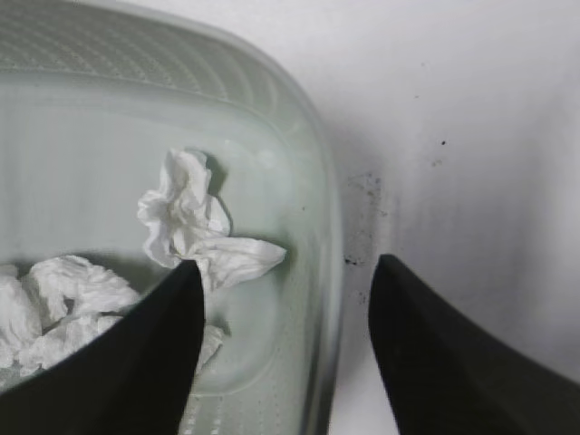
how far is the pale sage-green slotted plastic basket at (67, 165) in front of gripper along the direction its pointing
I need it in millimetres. ~78 mm
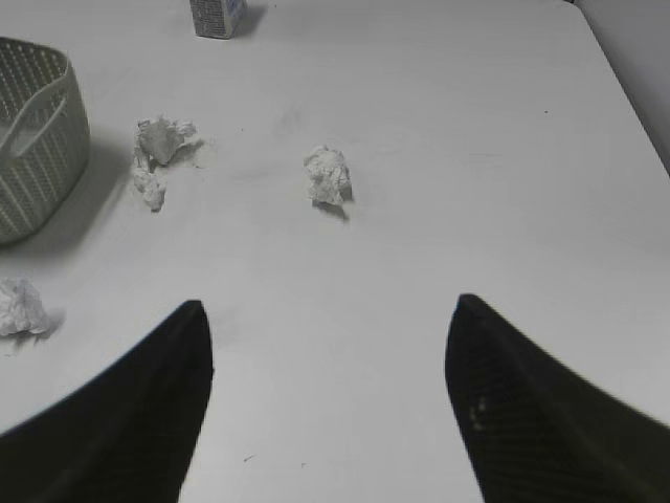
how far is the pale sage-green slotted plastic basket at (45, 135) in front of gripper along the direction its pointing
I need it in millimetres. ~242 mm
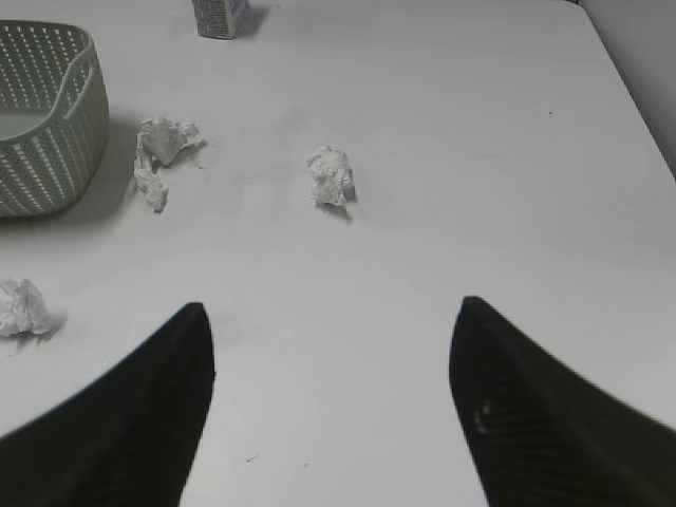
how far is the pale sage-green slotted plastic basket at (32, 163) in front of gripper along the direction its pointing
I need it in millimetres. ~242 mm
